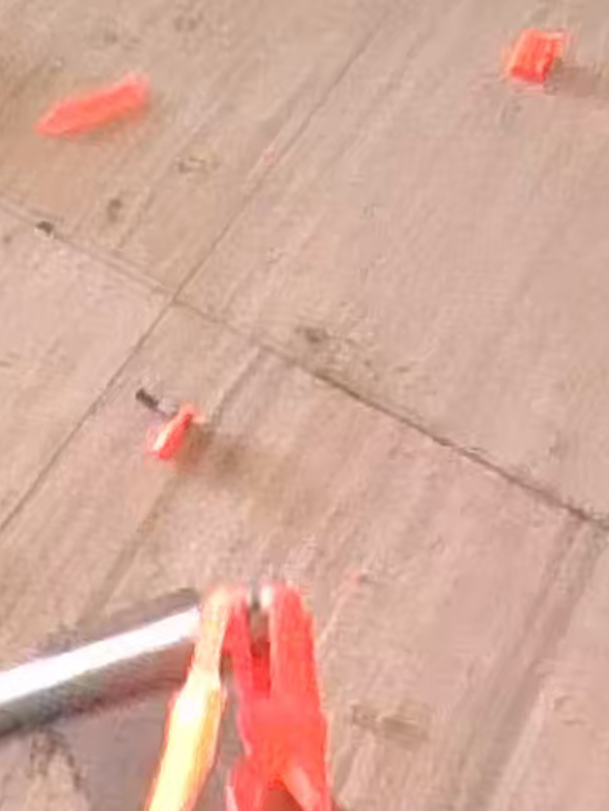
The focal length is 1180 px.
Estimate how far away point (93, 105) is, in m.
0.77
